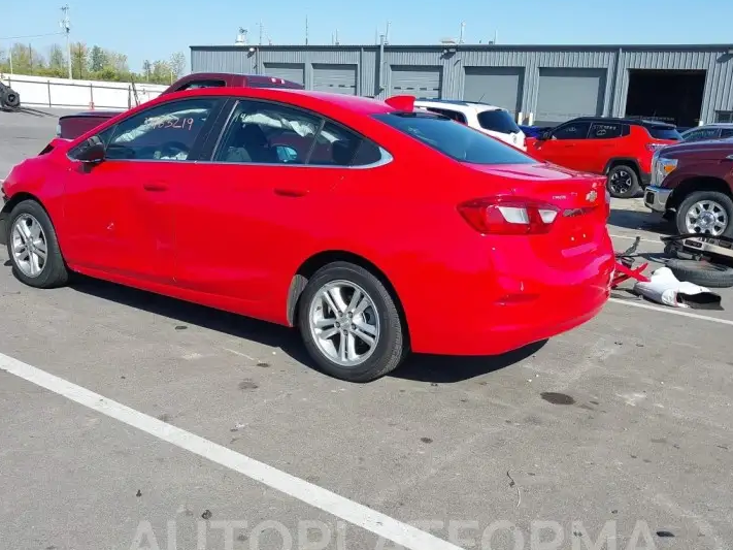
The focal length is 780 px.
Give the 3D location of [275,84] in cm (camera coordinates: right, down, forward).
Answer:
(-136, -287, 1190)

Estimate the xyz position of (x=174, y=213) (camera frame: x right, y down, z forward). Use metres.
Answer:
(-1.26, -0.41, 5.22)

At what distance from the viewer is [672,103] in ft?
136

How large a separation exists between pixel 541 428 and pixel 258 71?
1712 inches

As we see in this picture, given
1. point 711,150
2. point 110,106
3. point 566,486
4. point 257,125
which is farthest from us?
point 110,106

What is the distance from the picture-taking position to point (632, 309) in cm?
669

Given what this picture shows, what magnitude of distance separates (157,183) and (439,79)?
35869 millimetres

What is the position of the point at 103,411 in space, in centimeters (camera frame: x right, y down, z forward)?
(-135, 70, 409)

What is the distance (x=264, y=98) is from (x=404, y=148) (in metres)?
1.15

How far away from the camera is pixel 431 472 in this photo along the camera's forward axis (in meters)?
3.56

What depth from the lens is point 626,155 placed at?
16.3 meters

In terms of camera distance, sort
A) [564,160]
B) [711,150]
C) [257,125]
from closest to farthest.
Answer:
[257,125], [711,150], [564,160]

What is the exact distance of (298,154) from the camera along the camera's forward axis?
4.81m

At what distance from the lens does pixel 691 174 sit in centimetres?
1020

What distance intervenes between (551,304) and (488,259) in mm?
509

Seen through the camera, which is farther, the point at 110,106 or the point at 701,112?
the point at 110,106

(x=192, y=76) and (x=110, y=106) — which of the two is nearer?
(x=192, y=76)

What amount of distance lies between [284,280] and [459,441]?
5.00 ft

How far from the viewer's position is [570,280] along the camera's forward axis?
4388 millimetres

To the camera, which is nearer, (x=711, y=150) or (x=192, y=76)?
(x=711, y=150)

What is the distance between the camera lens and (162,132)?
5526 millimetres

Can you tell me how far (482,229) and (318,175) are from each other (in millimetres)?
1106

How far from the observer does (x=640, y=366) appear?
515 cm
